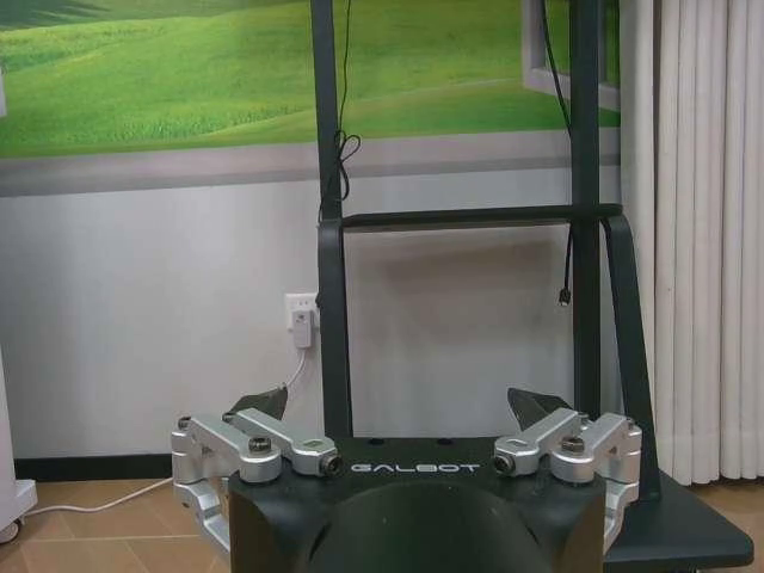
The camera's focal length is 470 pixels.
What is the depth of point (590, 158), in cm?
93.4
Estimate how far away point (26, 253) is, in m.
1.086
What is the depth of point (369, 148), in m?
1.056
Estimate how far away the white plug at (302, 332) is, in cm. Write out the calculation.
True size ≈ 8.4 cm
Edges: (302, 310), (302, 347)
Apparent size = 347 − 310 = 37 px
Depth = focal length × true size / apparent size = 470 × 8.4 / 37 = 106.7 cm
